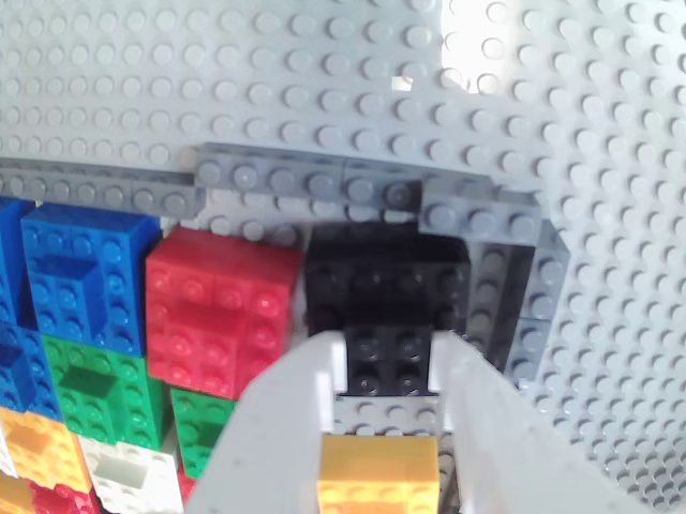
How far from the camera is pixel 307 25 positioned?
115 mm

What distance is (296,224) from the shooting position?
13.1 centimetres

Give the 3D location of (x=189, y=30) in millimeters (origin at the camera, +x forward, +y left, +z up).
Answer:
(117, 39, 45)

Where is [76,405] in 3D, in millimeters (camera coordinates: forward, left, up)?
(125, 73, -44)

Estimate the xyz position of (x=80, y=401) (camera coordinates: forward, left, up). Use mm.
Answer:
(124, 71, -43)

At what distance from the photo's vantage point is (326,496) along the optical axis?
13.2 cm

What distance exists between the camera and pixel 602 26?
0.365ft

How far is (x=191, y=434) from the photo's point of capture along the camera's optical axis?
0.129 m

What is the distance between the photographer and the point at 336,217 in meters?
0.128

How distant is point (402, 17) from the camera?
4.50 inches

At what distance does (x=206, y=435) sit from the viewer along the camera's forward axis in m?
0.130

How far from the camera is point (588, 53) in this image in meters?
0.109
